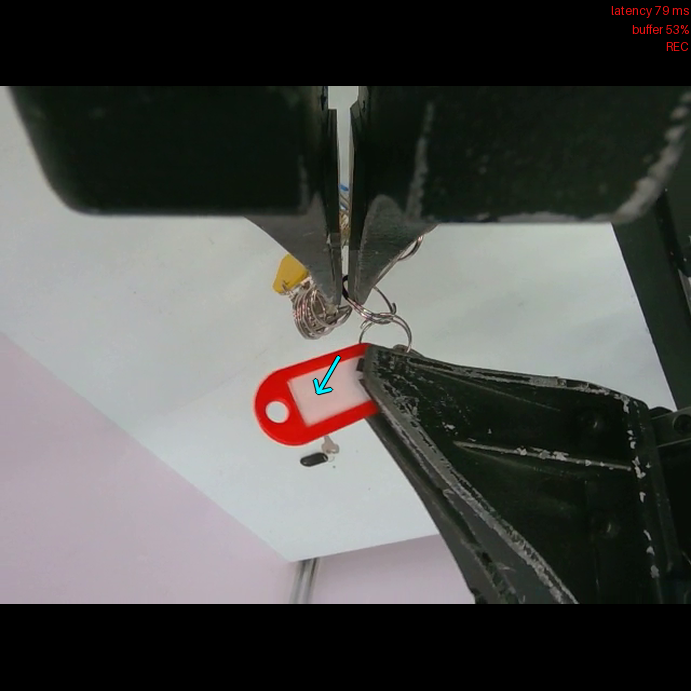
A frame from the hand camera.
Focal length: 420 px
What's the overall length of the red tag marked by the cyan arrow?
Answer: 33mm
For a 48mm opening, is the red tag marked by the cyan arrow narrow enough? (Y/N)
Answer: Y
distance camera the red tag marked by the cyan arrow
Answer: 123mm
